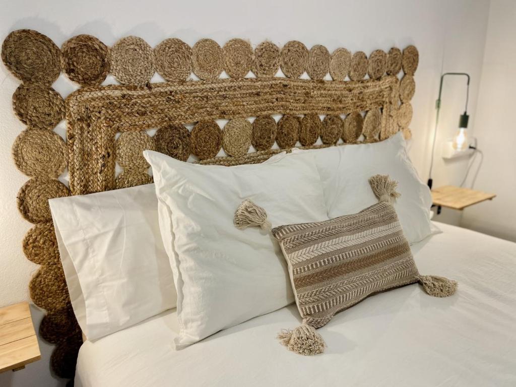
Prompt: At what distance from the camera does the knitted throw pillow seen at column 343, row 261 appear?
A: 329 cm
B: 1249 cm
C: 169 cm
D: 641 cm
Response: C

Prompt: Which is nearer to the camera, would you say: the wooden slat table seen at column 458, row 196 or the round jute disc seen at column 40, row 153?
A: the round jute disc
B: the wooden slat table
Response: A

Prompt: I want to know how far the tassel seen at column 302, row 340 is from the camera.
A: 153 cm
B: 301 cm
Response: A

